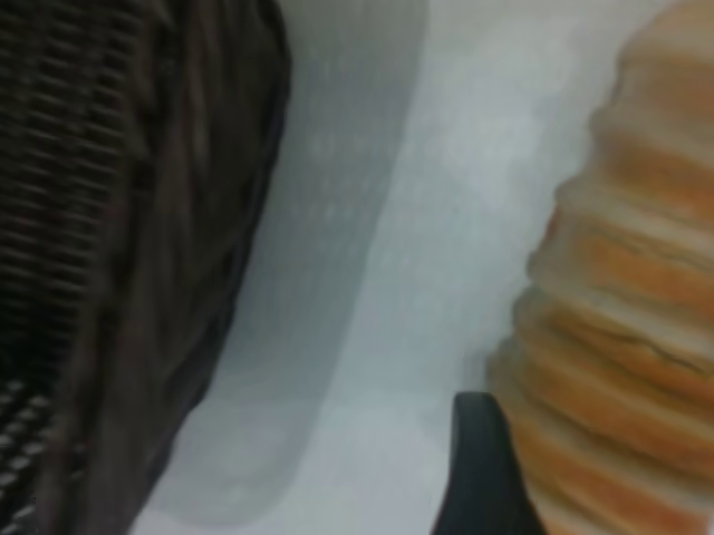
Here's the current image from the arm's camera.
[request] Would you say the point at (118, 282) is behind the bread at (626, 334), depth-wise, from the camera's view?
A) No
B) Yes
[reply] A
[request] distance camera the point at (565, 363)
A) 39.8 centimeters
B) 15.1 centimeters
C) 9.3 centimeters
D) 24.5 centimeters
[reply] B
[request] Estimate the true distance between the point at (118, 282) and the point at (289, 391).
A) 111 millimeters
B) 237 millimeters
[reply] A
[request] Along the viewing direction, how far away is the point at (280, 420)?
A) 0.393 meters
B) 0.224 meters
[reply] B
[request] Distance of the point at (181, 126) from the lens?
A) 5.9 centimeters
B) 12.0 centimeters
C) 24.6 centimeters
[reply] B
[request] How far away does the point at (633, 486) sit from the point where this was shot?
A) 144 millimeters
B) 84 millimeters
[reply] A
